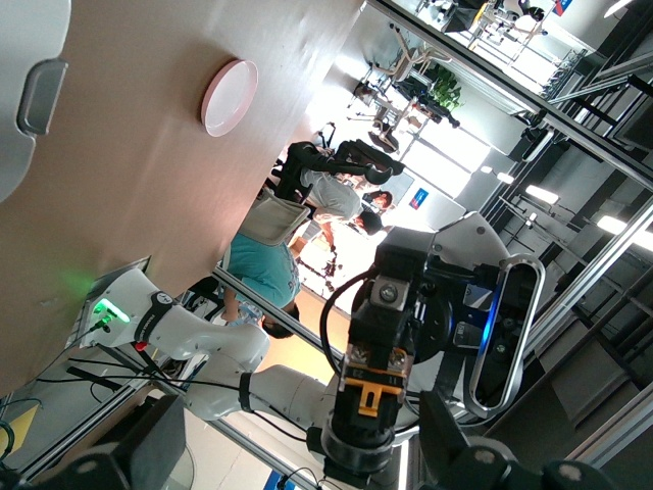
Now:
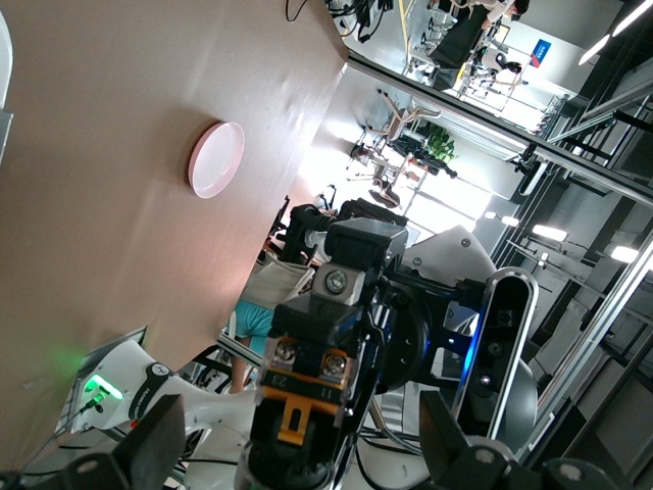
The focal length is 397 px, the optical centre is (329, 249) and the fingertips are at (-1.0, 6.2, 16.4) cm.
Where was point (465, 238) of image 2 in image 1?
[480, 226]
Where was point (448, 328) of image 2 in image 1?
[467, 304]
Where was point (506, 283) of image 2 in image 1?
[518, 268]
